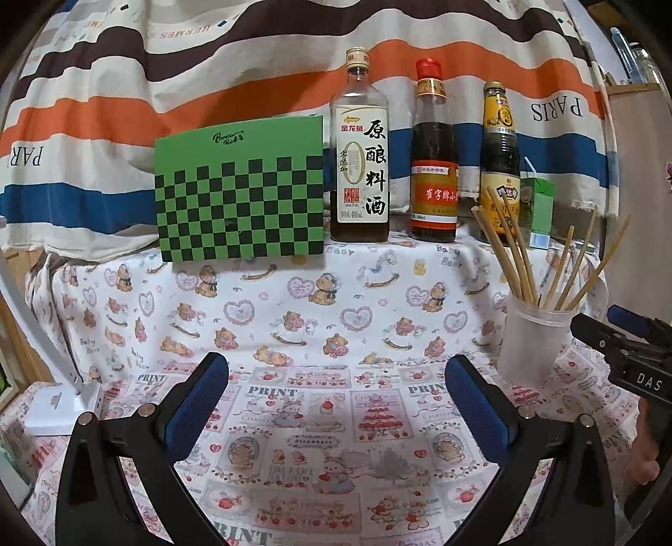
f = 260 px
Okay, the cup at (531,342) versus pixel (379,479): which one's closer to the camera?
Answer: Of the two, the cup at (531,342) and pixel (379,479), the one nearest the camera is pixel (379,479).
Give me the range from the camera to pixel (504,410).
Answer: Relative to the camera, pixel (504,410) sits at a depth of 2.4 inches.
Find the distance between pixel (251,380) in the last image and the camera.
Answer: The distance from the camera to pixel (251,380) in the last image comes out to 10.8 inches.
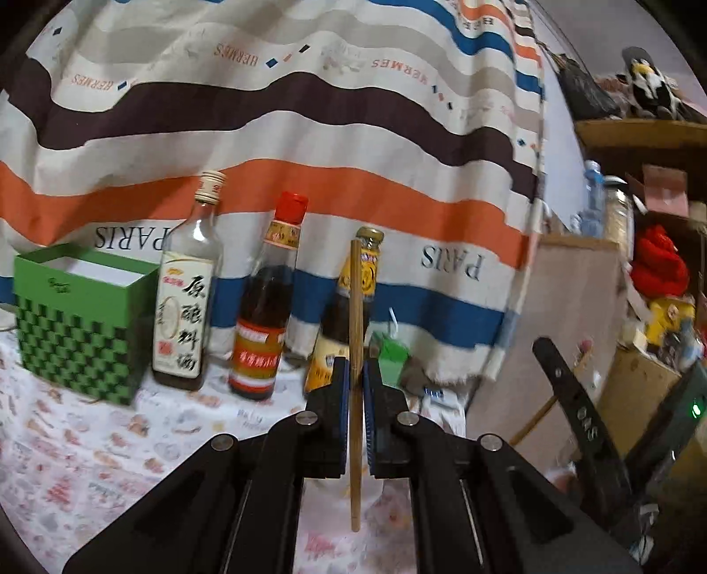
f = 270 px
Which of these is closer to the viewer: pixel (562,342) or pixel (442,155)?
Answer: The nearer to the camera, of pixel (562,342) and pixel (442,155), is pixel (562,342).
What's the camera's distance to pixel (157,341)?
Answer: From the viewpoint of this photo, pixel (157,341) is 9.7 inches away.
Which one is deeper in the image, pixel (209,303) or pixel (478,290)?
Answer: From the camera's viewpoint, the farther of pixel (478,290) and pixel (209,303) is pixel (478,290).
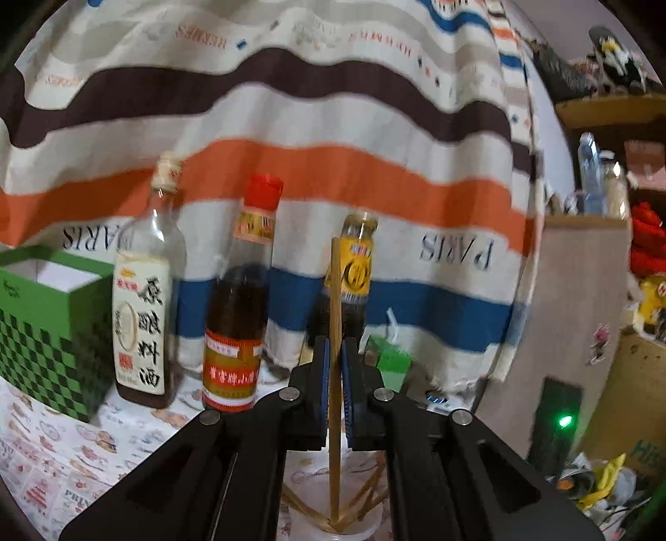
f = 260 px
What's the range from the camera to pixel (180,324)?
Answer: Pixel (180,324) appears at a camera distance of 9.2 inches.
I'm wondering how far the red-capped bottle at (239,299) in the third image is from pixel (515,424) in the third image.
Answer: Measured in 3D, the distance from pixel (515,424) in the third image to the red-capped bottle at (239,299) in the third image is 16.5 inches.
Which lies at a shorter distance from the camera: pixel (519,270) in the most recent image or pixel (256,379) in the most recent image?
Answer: Pixel (519,270) in the most recent image and pixel (256,379) in the most recent image differ in depth, and the closer of them is pixel (256,379) in the most recent image.
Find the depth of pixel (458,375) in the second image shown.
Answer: Relative to the camera, pixel (458,375) in the second image shown sits at a depth of 14.2 inches.
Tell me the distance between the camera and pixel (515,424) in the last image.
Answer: The depth of pixel (515,424) in the last image is 10.4 inches.
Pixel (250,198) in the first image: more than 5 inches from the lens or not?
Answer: yes
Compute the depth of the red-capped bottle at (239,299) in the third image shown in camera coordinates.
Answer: The distance from the camera to the red-capped bottle at (239,299) in the third image shown is 8.9 inches.
